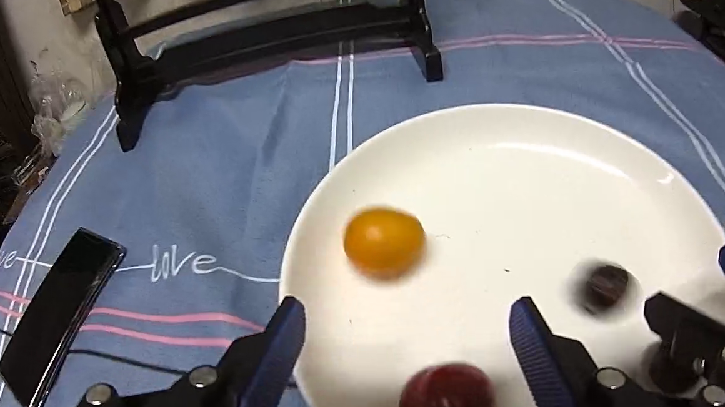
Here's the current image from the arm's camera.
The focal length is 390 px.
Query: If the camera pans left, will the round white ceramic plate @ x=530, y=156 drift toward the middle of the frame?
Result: No.
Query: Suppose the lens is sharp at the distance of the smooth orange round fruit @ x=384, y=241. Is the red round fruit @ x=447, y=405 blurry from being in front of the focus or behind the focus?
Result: In front of the focus.
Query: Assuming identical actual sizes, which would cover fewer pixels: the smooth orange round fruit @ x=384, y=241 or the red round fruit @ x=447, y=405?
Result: The smooth orange round fruit.
